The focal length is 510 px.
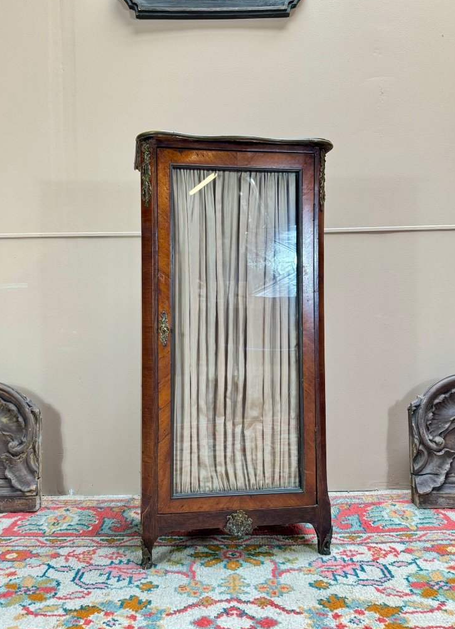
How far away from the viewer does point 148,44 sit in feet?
8.73

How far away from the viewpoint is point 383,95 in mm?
2712

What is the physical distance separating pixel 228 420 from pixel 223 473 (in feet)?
0.68

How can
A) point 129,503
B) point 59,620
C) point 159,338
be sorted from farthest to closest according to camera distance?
point 129,503, point 159,338, point 59,620

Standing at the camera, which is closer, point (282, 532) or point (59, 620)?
point (59, 620)

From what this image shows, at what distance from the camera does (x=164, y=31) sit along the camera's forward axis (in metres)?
2.66

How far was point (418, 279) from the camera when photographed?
274 centimetres

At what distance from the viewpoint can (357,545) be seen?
7.00ft

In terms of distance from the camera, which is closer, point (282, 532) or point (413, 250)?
point (282, 532)

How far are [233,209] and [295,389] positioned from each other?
2.49ft

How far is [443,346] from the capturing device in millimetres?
2755

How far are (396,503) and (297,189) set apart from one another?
1623mm

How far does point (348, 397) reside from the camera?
2746 mm

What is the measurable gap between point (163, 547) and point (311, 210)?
151 cm

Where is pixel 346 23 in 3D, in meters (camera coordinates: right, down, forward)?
(0.63, -1.54, 2.69)

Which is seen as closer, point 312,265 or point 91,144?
point 312,265

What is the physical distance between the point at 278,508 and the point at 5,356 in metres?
1.61

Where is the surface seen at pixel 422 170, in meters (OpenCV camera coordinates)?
(1.04, -0.77, 2.73)

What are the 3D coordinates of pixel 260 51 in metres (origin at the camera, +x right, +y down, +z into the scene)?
(0.17, -1.39, 2.68)

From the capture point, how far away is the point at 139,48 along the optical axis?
105 inches

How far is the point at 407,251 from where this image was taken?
2.74m

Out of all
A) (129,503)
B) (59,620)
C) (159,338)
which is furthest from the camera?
(129,503)

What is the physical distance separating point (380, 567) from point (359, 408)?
3.05 ft
